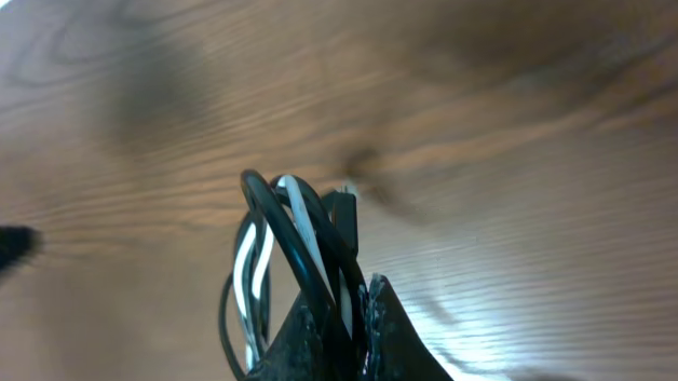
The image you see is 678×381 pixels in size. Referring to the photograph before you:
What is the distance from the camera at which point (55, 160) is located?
41.0cm

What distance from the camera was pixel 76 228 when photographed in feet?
1.30

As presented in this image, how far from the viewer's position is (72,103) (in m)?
0.40

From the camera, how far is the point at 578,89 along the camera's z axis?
8.91 inches

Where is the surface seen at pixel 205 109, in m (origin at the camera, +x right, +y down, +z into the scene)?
(-0.127, -0.077, 0.332)

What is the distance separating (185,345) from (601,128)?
1.284 ft

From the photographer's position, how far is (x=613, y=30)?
0.720 feet

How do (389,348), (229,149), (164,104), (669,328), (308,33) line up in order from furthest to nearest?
1. (164,104)
2. (229,149)
3. (308,33)
4. (669,328)
5. (389,348)

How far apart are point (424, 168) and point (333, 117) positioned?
0.280 feet

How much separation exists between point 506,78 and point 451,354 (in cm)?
20.1

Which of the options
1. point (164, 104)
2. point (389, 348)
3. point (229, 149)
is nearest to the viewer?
point (389, 348)

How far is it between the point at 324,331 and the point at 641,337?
0.25 metres

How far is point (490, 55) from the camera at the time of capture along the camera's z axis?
245 millimetres

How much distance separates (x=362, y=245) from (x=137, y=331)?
267 millimetres

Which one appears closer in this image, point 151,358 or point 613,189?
point 613,189

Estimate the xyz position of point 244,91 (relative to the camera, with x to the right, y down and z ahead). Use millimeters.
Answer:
(-86, -90, 316)

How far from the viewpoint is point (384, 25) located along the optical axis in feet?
0.89

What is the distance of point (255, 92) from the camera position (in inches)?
12.29

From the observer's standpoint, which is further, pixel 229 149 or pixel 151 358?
pixel 151 358

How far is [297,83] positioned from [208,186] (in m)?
0.13

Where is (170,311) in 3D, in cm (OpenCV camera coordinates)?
(-16.9, 12.1, 34.9)

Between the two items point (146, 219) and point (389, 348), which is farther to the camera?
point (146, 219)

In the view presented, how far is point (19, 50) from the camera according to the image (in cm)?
43.3
